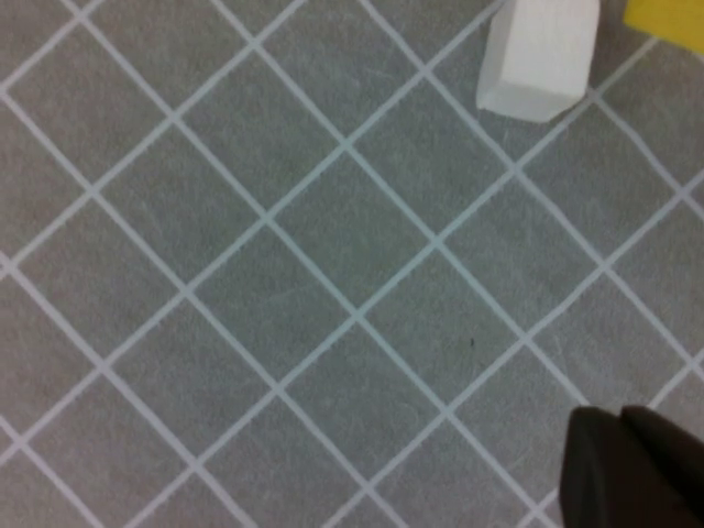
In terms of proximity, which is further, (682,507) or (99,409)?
(99,409)

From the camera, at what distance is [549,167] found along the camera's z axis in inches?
9.47

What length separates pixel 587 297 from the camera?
242 millimetres

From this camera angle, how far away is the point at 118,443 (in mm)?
237

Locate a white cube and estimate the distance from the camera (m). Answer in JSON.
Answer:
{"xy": [538, 56], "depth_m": 0.205}

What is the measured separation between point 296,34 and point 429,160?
0.065 metres

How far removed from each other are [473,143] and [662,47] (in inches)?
3.03

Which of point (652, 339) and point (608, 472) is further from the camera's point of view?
point (652, 339)

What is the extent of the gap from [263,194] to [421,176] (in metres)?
0.057

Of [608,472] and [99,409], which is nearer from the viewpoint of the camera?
[608,472]

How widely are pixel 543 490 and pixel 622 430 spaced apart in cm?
15.1

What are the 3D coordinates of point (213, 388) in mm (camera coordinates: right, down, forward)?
(-48, 39, 238)

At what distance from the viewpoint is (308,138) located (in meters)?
0.238

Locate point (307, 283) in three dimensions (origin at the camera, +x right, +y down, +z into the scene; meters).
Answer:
(-0.015, 0.001, 0.238)

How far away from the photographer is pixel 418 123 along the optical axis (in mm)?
239

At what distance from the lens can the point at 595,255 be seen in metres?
0.241

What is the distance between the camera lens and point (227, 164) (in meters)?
0.237

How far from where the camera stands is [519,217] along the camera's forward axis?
0.787 ft
